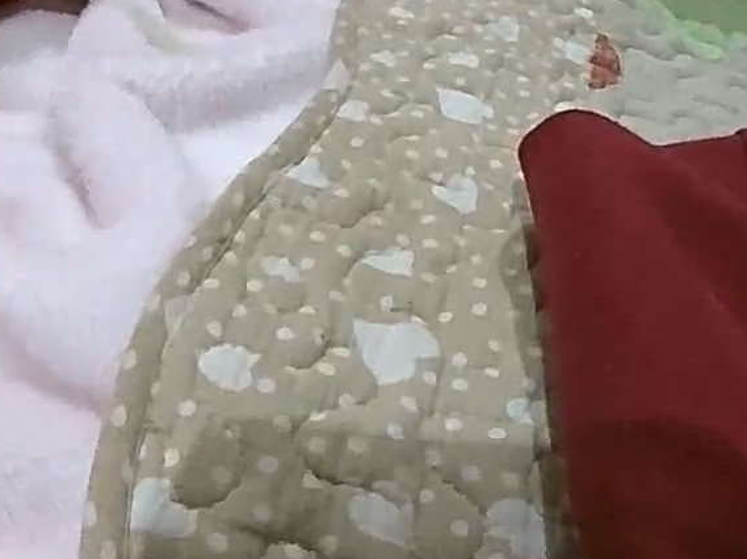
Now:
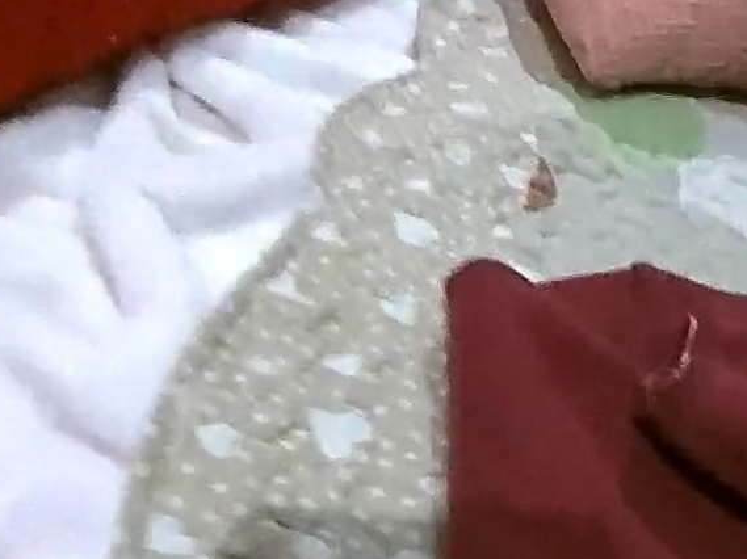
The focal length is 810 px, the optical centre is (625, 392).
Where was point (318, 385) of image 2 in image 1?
[360, 290]
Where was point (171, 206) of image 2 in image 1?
[160, 99]
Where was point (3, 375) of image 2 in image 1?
out of view
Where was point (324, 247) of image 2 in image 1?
[356, 127]
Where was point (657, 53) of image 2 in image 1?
out of view
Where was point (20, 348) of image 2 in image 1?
out of view
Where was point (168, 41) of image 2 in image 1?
out of view
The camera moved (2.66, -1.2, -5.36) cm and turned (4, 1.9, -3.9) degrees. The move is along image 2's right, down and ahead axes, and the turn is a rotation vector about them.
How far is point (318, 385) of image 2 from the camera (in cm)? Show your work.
Same point in image 1: (360, 290)
Lens distortion: too large to triangulate
Depth by eye ~ 21.5 cm
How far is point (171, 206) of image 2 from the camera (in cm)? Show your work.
Same point in image 1: (160, 99)
Lens distortion: too large to triangulate
Depth by eye ~ 23.7 cm
